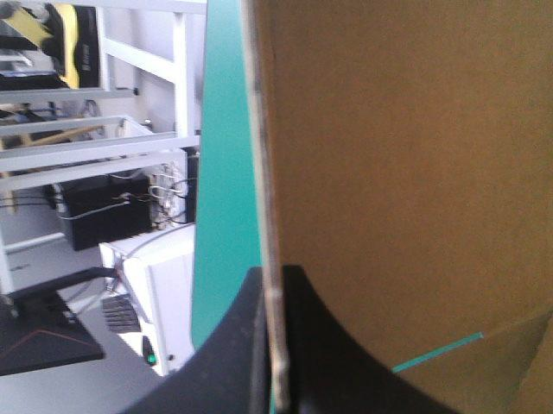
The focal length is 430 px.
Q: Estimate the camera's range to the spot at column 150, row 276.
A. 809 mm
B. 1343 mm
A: B. 1343 mm
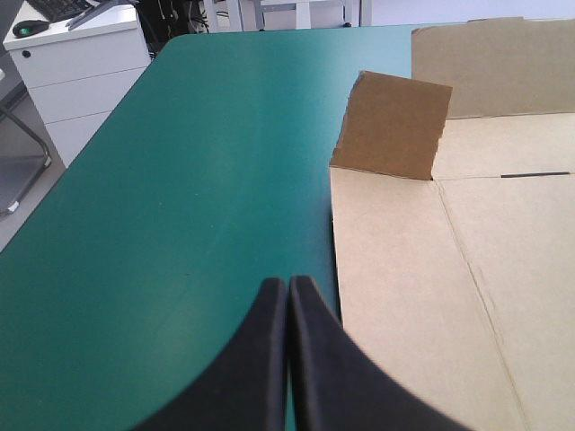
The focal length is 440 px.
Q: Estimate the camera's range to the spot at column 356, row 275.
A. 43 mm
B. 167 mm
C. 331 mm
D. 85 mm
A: C. 331 mm
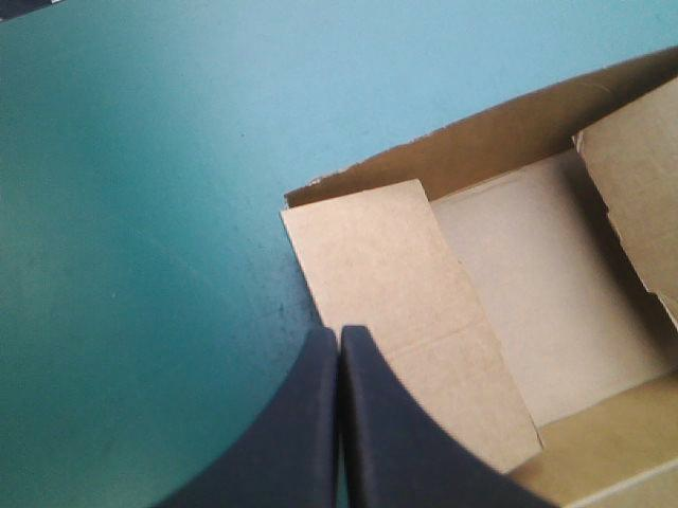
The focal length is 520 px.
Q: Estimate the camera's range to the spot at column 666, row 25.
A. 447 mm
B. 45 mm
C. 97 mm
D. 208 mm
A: A. 447 mm
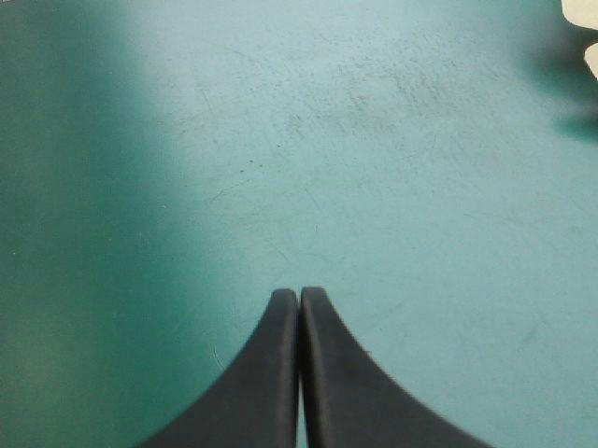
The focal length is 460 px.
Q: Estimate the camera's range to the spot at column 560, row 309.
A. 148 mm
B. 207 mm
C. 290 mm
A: C. 290 mm
